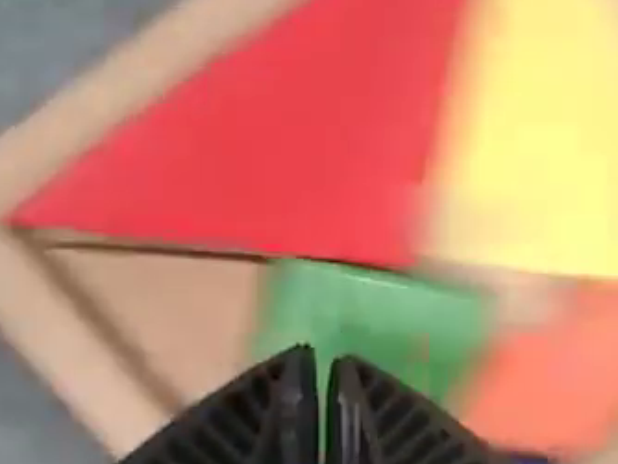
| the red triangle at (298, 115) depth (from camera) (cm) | 14 |
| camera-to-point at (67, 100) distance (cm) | 14 |
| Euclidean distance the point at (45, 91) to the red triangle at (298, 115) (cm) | 4 |
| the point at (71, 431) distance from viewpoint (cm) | 15 |
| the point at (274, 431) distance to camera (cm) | 11 |
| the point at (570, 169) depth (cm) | 14 |
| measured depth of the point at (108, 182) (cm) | 14 |
